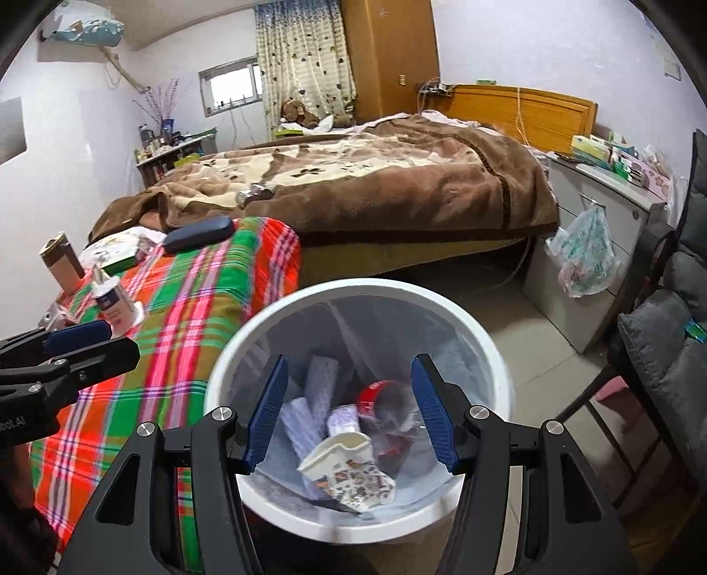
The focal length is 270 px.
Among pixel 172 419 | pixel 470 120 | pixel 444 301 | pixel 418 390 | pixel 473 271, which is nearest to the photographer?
pixel 418 390

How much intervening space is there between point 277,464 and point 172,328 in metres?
0.182

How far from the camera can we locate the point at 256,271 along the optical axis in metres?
0.387

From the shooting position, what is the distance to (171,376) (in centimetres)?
21.1

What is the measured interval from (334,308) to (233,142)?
271.8 centimetres

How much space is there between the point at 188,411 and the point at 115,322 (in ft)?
0.613

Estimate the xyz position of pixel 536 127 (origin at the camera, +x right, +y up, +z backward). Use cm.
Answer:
(87.9, 76.4, -84.9)

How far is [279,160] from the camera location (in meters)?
1.119

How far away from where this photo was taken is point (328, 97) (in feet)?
7.000

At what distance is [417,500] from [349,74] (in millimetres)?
2860

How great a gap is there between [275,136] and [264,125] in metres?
0.211

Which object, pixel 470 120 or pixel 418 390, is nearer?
pixel 418 390

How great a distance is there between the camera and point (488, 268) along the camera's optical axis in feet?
3.286

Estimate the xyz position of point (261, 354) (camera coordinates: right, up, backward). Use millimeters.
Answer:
(-84, -60, -256)

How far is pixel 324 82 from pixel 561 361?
2.772 metres

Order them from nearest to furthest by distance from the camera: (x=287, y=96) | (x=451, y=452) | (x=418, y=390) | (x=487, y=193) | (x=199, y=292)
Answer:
(x=451, y=452), (x=418, y=390), (x=199, y=292), (x=487, y=193), (x=287, y=96)

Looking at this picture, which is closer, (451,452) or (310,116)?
(451,452)

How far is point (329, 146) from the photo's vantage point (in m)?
1.327

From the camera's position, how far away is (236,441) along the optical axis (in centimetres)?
6.7

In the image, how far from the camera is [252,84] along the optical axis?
6.438ft

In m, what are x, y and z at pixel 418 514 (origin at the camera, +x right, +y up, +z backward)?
(0.041, -0.125, -0.112)

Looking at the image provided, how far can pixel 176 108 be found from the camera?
1.827m

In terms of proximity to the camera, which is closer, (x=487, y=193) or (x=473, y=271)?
(x=487, y=193)
